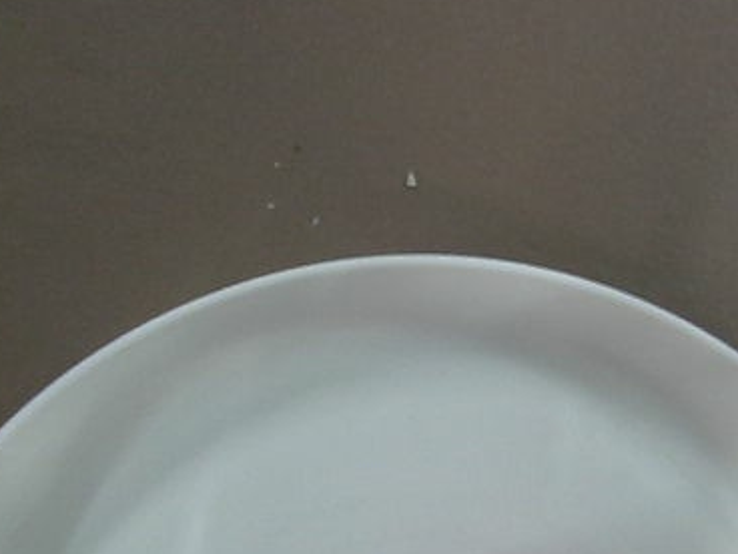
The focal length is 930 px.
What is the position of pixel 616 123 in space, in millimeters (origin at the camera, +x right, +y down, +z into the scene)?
(47, -29, 176)

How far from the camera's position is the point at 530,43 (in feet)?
0.581

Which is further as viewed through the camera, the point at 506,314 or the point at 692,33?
the point at 692,33

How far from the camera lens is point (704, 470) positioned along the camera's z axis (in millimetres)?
160

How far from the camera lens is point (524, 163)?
17.4cm

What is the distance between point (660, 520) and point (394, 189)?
0.077 m

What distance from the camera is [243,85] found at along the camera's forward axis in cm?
17.6

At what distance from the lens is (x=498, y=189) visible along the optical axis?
174mm

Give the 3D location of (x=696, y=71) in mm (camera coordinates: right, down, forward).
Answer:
(63, -39, 177)

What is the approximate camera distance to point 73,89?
0.575 ft

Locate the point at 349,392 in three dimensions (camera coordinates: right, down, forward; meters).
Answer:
(-0.003, 0.020, 0.163)

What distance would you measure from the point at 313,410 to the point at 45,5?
90 millimetres

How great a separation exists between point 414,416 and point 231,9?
0.083m

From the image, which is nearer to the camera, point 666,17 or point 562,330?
point 562,330

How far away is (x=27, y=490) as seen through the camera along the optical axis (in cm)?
15.3

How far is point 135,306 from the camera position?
0.560 ft

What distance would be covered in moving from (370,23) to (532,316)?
0.064m

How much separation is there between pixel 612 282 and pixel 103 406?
0.093 metres

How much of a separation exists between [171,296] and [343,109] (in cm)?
4.7

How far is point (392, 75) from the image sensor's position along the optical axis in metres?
0.176
